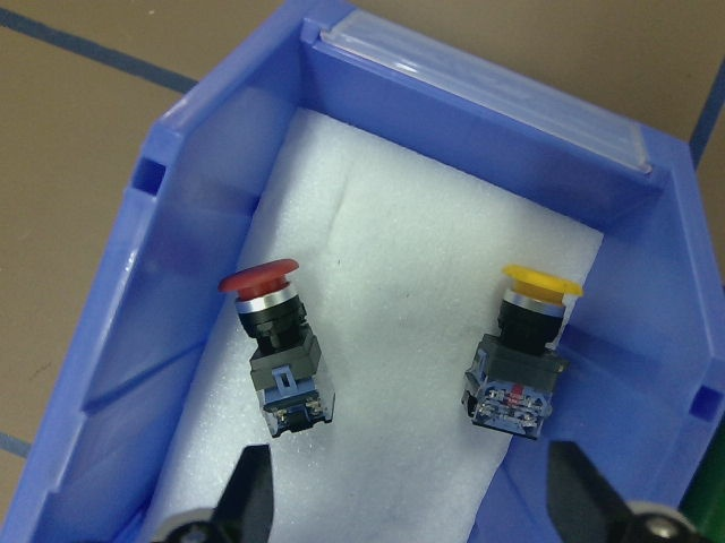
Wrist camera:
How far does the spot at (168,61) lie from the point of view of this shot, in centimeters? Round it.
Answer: 29 centimeters
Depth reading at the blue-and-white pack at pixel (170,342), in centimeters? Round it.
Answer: not in the image
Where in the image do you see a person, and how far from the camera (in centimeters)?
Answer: no person in this image
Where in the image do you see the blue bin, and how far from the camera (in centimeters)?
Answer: (148,294), 19 centimeters
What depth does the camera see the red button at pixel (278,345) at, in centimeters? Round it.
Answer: 24 centimeters
